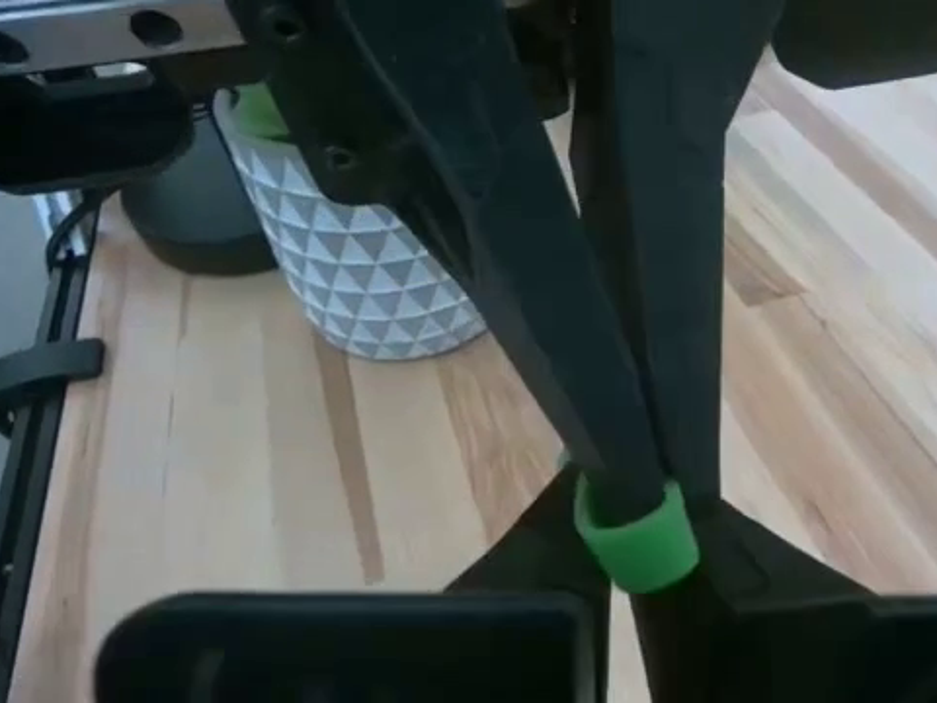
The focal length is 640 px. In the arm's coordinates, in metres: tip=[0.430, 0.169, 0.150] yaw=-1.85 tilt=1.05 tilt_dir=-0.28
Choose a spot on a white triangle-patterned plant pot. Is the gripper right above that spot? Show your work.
White triangle-patterned plant pot: at (350, 264)
Where the gripper would land: (617, 462)
Error right in the picture ≈ -0.105 m
Error up in the picture ≈ 0.159 m
Picture right, in the arm's axes = (cos(yaw), sin(yaw)) = (cos(-1.85), sin(-1.85)) = (-0.276, -0.961)
Picture up, in the arm's axes = (-sin(yaw), cos(yaw)) = (0.961, -0.276)
Move = error right * picture right + error up * picture up = -0.105 * (-0.276, -0.961) + 0.159 * (0.961, -0.276) = (0.182, 0.057) m
New position = tip + move = (0.430, 0.169) + (0.182, 0.057) = (0.612, 0.226) m
Distance to move = sqrt(0.182^2 + 0.057^2) = 0.191 m
Lined up (within 0.02 m)? 0.191 >= 0.02, so no
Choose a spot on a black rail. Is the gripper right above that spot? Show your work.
Black rail: at (16, 496)
Where the gripper would land: (617, 462)
Error right in the picture ≈ -0.263 m
Error up in the picture ≈ 0.080 m (as if seen from straight overhead; perspective puts the point's pixel below the landing spot)
Picture right, in the arm's axes = (cos(yaw), sin(yaw)) = (cos(-1.85), sin(-1.85)) = (-0.276, -0.961)
Picture up, in the arm's axes = (-sin(yaw), cos(yaw)) = (0.961, -0.276)
Move = error right * picture right + error up * picture up = -0.263 * (-0.276, -0.961) + 0.080 * (0.961, -0.276) = (0.149, 0.231) m
New position = tip + move = (0.430, 0.169) + (0.149, 0.231) = (0.579, 0.400) m
Distance to move = sqrt(0.149^2 + 0.231^2) = 0.275 m
Lined up (within 0.02 m)? 0.275 >= 0.02, so no
